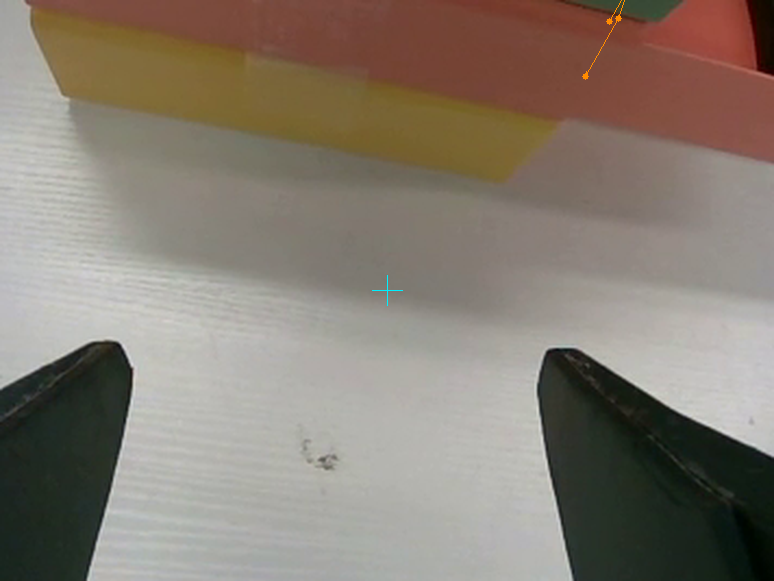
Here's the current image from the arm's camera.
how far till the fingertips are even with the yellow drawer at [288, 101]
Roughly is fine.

Around 180 millimetres

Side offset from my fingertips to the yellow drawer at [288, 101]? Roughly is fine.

Left: 26 millimetres

